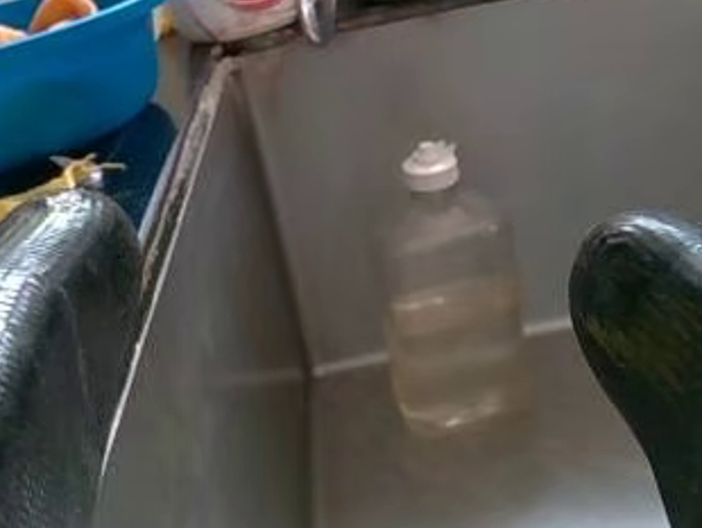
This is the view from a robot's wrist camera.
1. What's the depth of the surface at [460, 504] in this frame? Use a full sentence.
From the lens, the surface at [460, 504] is about 489 mm away.
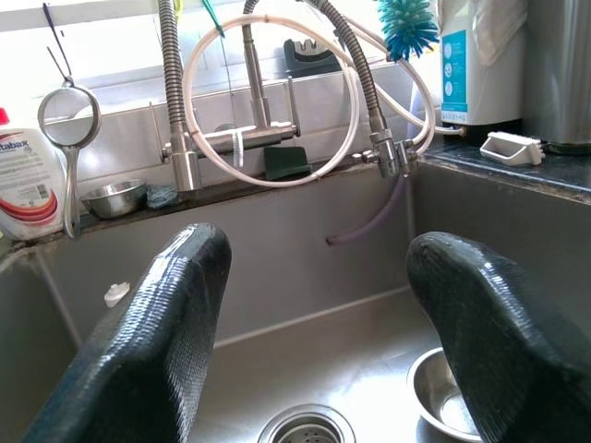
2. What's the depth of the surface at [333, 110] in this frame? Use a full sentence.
From the lens, the surface at [333, 110] is about 557 mm away.
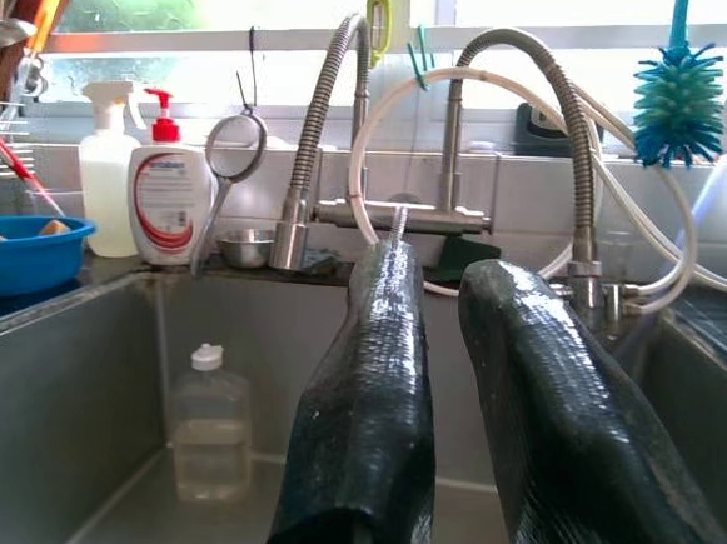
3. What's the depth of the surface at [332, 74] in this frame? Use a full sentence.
From the lens, the surface at [332, 74] is about 365 mm away.
